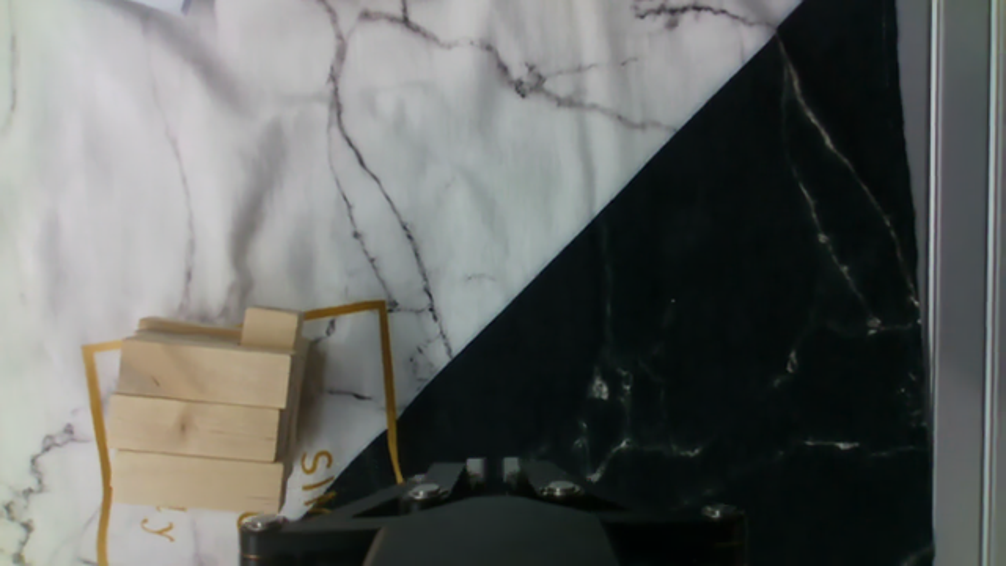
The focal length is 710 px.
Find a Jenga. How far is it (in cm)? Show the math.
Position in the image: (205, 401)
Endpoints: (196, 507), (212, 327)
Span in pixels = √((212 − 196)² + (507 − 327)²) = 181 px
Real span ≈ 8.5 cm
Depth = focal length × real span ÷ span in pixels = 710 × 8.5 ÷ 181 = 33.3 cm
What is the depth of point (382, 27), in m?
0.409
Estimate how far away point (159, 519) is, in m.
0.409
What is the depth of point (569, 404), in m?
0.429
